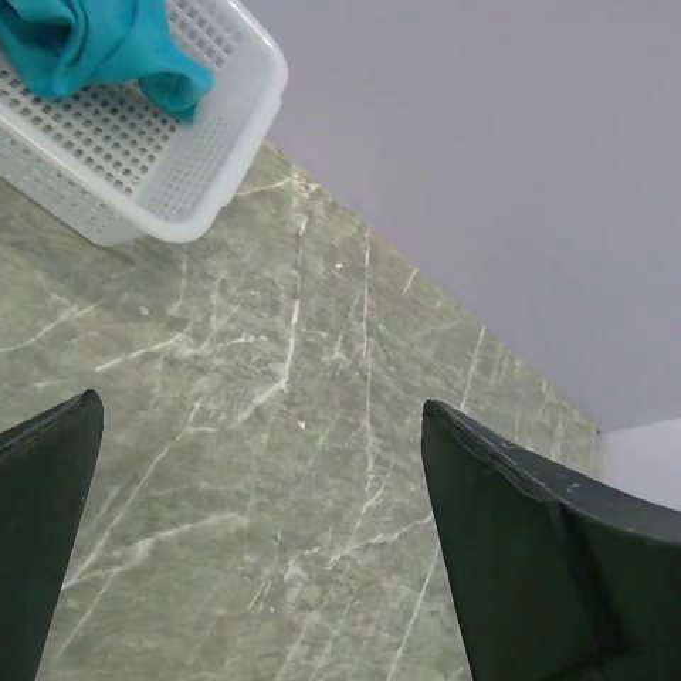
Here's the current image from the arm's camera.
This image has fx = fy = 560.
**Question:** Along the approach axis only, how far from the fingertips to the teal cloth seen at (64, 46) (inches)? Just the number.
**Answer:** 13.8

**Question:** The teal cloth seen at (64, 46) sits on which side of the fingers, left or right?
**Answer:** left

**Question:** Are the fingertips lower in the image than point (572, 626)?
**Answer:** no

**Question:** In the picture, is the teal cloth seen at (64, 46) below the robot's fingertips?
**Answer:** no

